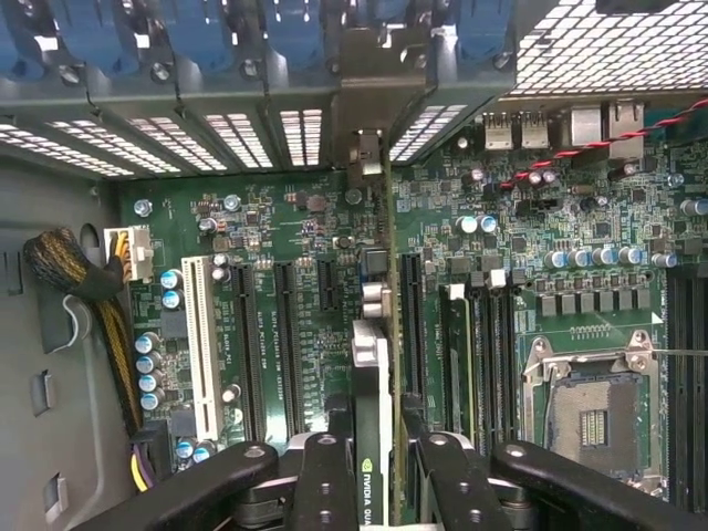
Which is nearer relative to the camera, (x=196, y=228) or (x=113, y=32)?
(x=113, y=32)

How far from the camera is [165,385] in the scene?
21.0 centimetres

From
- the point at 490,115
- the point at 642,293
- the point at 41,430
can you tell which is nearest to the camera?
the point at 41,430

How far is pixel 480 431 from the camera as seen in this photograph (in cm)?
22.5

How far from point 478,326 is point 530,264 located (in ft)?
0.139

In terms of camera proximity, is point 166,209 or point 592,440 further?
point 592,440

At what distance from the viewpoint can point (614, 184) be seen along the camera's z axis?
227 mm

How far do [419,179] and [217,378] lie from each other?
0.139m

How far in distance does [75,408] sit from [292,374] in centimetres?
9.2

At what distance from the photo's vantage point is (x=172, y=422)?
0.210 m

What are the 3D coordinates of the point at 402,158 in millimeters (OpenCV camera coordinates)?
(22, -51, 198)

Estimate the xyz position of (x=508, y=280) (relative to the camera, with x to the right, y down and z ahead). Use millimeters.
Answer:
(75, 5, 210)

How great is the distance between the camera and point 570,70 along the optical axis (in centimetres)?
15.7

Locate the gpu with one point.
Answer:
(371, 382)

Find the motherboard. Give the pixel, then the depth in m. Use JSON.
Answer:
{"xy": [278, 221], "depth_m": 0.213}

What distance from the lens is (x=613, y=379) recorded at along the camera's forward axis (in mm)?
230

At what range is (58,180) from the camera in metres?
0.168

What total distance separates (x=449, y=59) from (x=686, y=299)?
0.211 meters

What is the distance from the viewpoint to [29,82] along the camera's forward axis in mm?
97

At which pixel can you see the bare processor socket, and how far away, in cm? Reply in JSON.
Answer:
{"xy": [592, 415], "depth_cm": 23.0}
